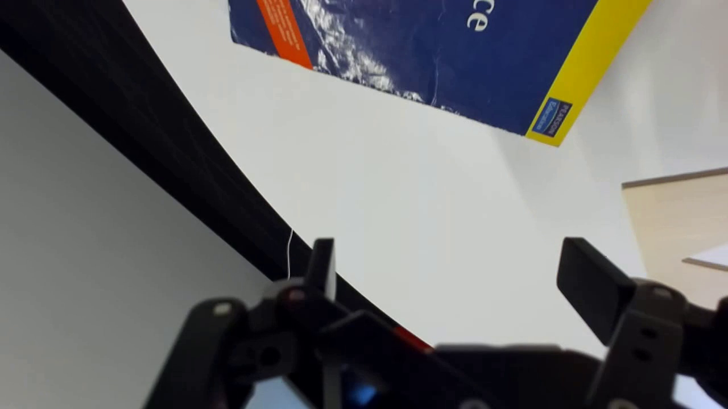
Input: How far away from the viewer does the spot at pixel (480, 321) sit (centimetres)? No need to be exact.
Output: Approximately 64 cm.
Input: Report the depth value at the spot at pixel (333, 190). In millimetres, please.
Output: Approximately 499 mm.
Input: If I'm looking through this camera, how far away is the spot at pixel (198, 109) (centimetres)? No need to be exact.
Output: Approximately 46 cm.
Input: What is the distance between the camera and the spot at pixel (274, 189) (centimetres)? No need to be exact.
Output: Approximately 54 cm.
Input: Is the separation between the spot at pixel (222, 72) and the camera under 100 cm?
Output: Yes.
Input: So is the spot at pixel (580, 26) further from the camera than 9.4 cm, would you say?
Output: Yes.
